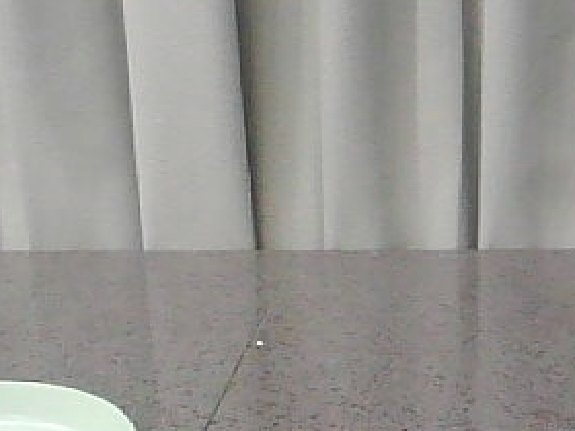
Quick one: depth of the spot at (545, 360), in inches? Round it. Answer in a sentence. From the viewpoint of this photo, the spot at (545, 360) is 21 inches away.
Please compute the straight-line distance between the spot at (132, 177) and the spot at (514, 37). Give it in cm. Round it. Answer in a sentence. The spot at (514, 37) lies at a distance from the spot at (132, 177) of about 31 centimeters.
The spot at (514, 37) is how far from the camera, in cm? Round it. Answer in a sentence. The spot at (514, 37) appears at a camera distance of 77 centimeters.
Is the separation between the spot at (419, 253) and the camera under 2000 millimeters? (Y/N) Y.
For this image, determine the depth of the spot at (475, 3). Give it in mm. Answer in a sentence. The z-distance from the camera to the spot at (475, 3) is 780 millimeters.
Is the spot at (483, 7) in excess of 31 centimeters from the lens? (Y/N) Y.
